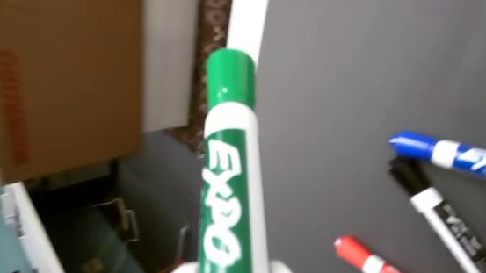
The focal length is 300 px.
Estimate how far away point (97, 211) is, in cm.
262.4
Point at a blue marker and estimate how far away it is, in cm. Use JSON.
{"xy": [446, 154], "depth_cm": 20.5}
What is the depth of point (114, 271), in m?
2.210
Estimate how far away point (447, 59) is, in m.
0.209
